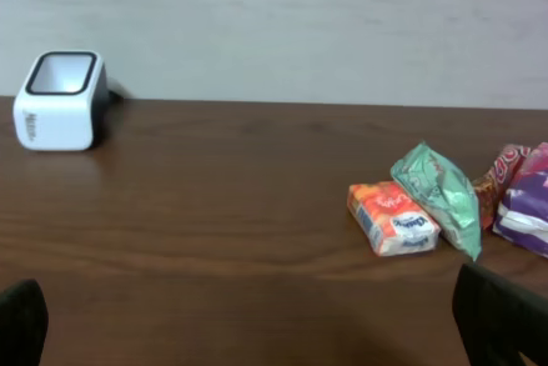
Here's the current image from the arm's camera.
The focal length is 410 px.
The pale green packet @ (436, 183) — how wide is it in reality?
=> 0.040 meters.
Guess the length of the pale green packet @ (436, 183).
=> 0.099 meters.
